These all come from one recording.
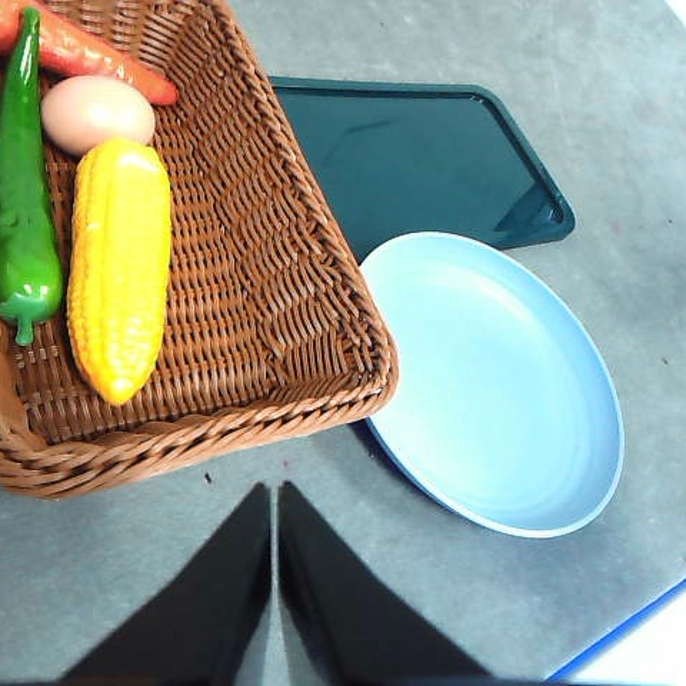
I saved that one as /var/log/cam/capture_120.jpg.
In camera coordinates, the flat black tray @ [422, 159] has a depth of 51.8 cm.
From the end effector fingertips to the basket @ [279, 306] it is 23.8 cm.
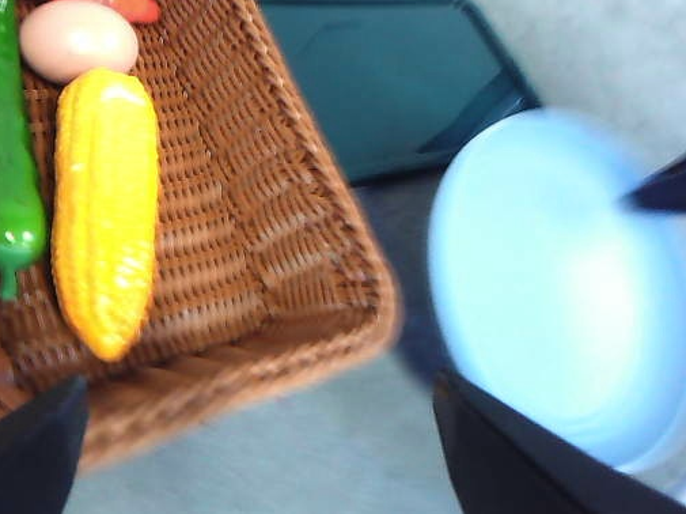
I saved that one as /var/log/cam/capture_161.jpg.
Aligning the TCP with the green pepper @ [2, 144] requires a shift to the left.
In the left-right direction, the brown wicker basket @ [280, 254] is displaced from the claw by 0.8 cm to the right.
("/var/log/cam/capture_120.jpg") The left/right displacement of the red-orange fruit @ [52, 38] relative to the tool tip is 12.0 cm to the left.
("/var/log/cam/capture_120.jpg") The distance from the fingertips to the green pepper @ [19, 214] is 23.1 cm.
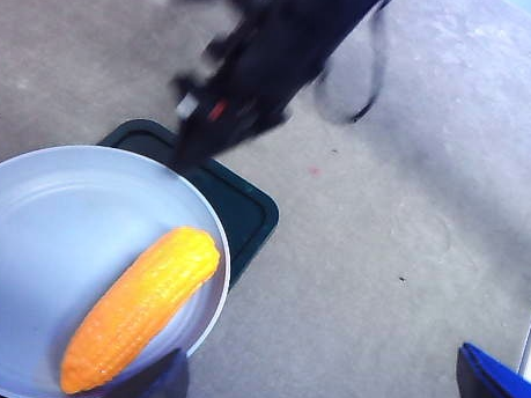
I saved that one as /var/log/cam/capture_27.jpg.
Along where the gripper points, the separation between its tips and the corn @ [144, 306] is 21.6 cm.
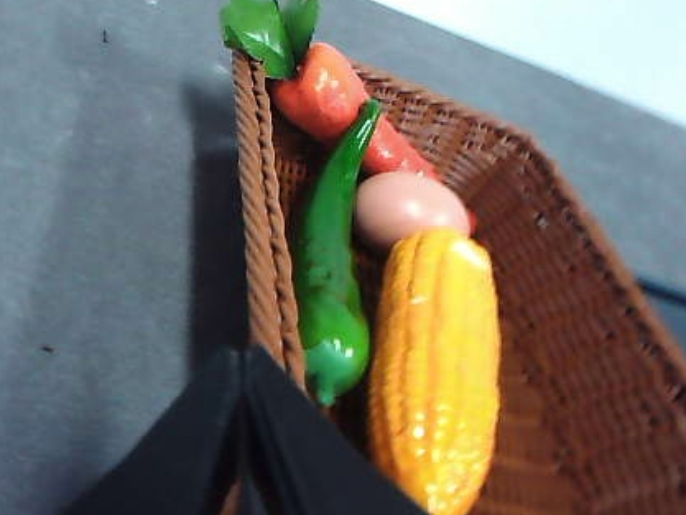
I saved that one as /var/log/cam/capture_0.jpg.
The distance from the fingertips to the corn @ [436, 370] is 14.7 cm.
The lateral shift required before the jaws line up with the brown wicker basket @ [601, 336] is 16.0 cm to the right.
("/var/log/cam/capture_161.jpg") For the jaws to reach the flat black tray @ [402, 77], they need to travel 10.8 cm to the right, 2.1 cm up and 39.3 cm forward.
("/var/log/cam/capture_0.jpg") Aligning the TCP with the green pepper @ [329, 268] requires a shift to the right.
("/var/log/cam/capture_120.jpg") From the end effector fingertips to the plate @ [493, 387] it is 33.4 cm.
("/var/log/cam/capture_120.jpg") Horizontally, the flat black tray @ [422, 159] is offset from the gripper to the right.
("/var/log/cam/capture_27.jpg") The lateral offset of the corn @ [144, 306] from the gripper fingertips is 12.5 cm to the left.
